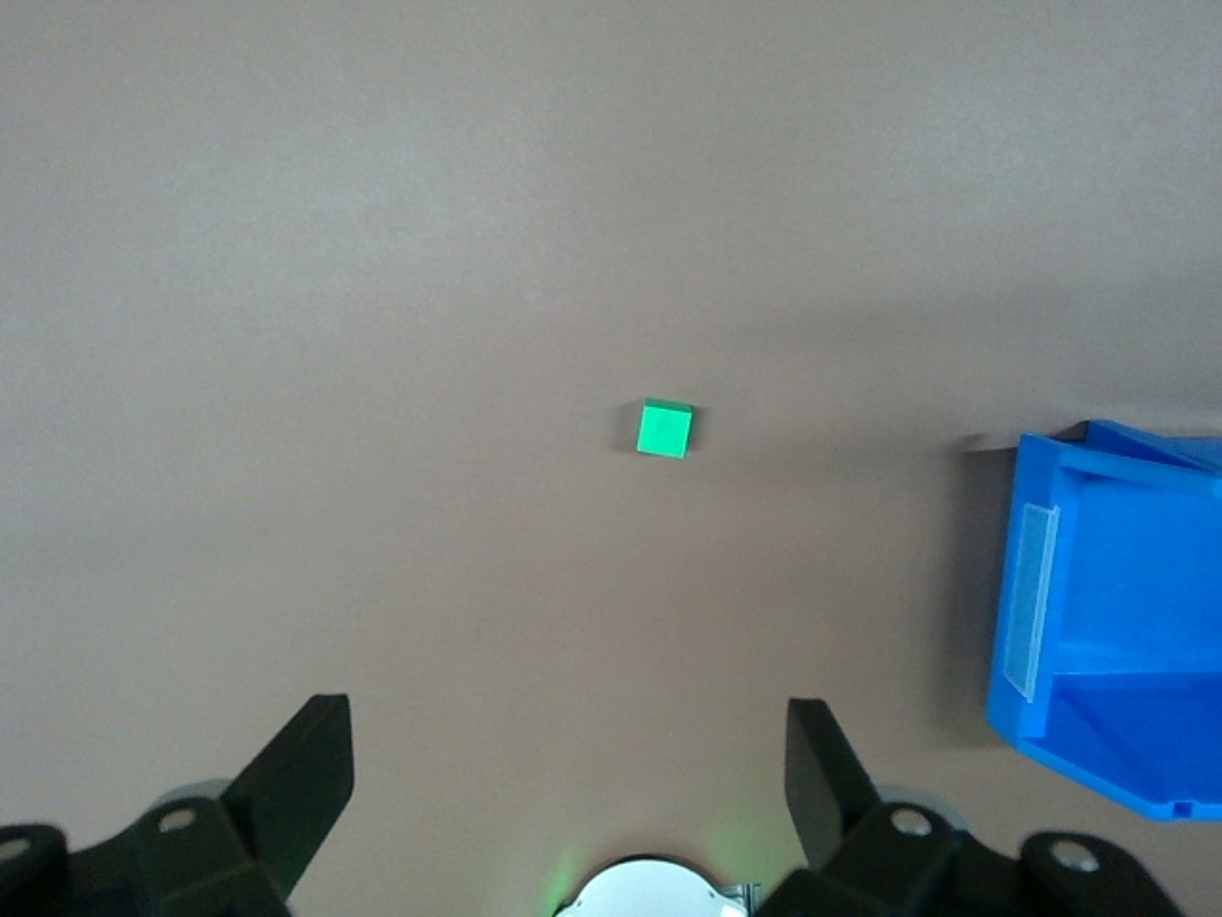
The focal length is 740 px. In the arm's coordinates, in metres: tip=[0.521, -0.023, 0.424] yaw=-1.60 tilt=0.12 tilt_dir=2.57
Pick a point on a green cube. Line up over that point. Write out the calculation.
Green cube: pixel (663, 419)
Where the gripper would land: (635, 447)
Gap right in the picture ≈ 0.021 m
Gap up in the picture ≈ 0.022 m
Picture right, in the arm's axes = (cos(yaw), sin(yaw)) = (cos(-1.60), sin(-1.60)) = (-0.029, -1.000)
Picture up, in the arm's axes = (-sin(yaw), cos(yaw)) = (1.000, -0.029)
Move = gap right * picture right + gap up * picture up = 0.021 * (-0.029, -1.000) + 0.022 * (1.000, -0.029) = (0.021, -0.022) m
Goal = tip + move = (0.521, -0.023) + (0.021, -0.022) = (0.542, -0.045) m
Distance to move = sqrt(0.021^2 + (-0.022)^2) = 0.030 m
Lined up to begin with (within 0.02 m)? 0.030 >= 0.02, so no
